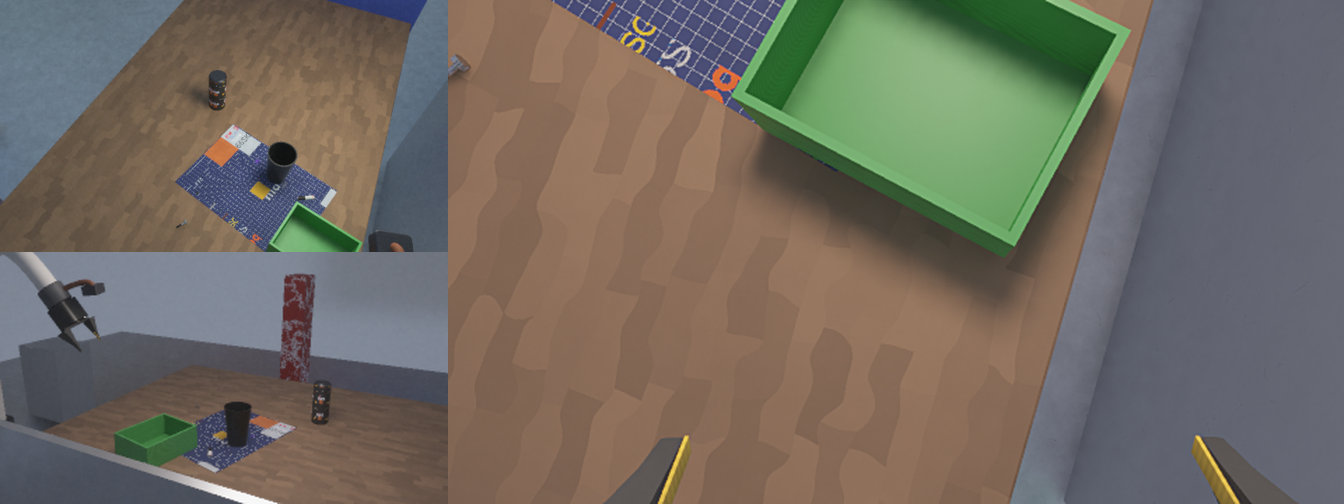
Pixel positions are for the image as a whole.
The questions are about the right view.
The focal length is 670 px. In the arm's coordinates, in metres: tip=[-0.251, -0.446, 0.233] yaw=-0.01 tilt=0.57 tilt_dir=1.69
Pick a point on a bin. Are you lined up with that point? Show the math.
Bin: pixel (935, 98)
Going straight down, the gripper lands at: (944, 357)
Gap right in the picture ≈ -0.004 m
Gap up in the picture ≈ 0.164 m
Picture right, in the arm's axes = (cos(yaw), sin(yaw)) = (cos(-0.01), sin(-0.01)) = (1.000, -0.010)
Picture up, in the arm's axes = (-sin(yaw), cos(yaw)) = (0.010, 1.000)
Move = gap right × picture right + gap up × picture up = -0.004 × (1.000, -0.010) + 0.164 × (0.010, 1.000) = (-0.002, 0.164) m
New position = tip + move = (-0.251, -0.446) + (-0.002, 0.164) = (-0.253, -0.282) m
Distance to move = √((-0.002)² + 0.164²) = 0.164 m
Lined up (within 0.02 m)? 0.164 ≥ 0.02, so no
